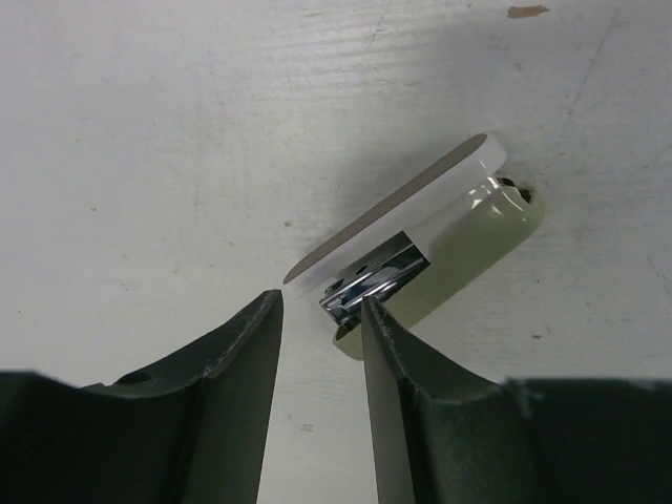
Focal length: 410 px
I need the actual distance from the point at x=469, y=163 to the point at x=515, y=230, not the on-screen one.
2.9 centimeters.
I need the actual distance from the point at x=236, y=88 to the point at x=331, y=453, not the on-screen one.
21.2 centimeters.
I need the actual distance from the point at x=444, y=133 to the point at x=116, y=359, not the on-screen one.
24.3 centimeters.
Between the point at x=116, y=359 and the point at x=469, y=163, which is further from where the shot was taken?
The point at x=116, y=359.
